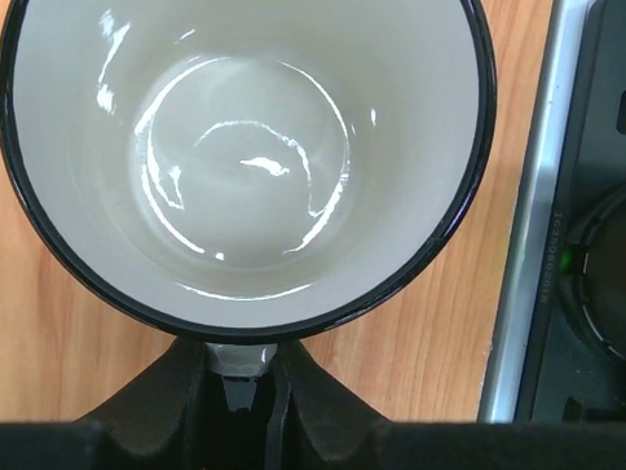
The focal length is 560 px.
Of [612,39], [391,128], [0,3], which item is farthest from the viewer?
[612,39]

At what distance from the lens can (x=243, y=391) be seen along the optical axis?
0.354 ft

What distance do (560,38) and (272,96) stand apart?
13.7 centimetres

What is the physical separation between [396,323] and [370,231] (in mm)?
97

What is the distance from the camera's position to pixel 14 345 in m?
0.188

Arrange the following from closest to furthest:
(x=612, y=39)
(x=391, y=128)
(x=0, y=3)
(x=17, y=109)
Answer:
(x=17, y=109), (x=391, y=128), (x=0, y=3), (x=612, y=39)

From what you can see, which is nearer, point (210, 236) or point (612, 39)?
point (210, 236)

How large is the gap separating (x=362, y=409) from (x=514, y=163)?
0.504 ft

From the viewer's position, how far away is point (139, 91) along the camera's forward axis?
124mm

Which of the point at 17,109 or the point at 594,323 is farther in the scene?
the point at 594,323

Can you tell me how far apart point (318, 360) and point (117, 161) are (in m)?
0.113

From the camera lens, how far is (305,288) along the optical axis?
0.368 feet

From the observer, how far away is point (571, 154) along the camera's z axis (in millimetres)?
212

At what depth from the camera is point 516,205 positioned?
0.216m

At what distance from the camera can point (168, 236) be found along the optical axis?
12.8 cm

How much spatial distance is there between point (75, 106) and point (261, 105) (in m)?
0.043

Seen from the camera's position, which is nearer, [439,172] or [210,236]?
[439,172]

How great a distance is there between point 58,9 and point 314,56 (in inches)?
2.20

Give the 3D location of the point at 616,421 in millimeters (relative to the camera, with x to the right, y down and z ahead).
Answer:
(108, 67, 210)

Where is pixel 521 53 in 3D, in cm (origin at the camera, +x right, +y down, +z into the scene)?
(7.5, -6.6, 21.5)

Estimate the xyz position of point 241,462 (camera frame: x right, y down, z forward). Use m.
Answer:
(-0.014, 0.045, 0.108)

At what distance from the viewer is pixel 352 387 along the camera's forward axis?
205 mm

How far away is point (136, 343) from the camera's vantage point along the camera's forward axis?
0.194 m
